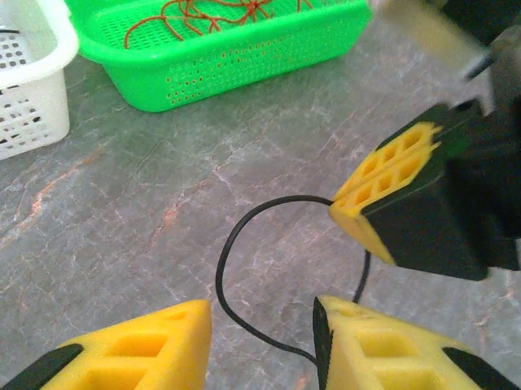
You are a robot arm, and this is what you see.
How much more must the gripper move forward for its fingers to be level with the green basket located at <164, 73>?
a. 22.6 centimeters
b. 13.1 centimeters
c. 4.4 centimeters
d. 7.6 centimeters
a
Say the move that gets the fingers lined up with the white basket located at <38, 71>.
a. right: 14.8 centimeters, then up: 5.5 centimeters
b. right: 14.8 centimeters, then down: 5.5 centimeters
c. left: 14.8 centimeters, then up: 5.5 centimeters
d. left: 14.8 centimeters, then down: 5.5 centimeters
c
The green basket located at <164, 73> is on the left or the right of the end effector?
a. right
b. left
b
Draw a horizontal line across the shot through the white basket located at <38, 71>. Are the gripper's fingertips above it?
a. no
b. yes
a
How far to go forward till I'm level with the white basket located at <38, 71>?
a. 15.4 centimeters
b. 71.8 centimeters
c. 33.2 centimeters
a
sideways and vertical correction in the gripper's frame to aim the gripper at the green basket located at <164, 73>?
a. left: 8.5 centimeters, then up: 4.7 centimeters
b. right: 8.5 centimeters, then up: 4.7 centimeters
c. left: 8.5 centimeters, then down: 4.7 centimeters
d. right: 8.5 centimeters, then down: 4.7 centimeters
a
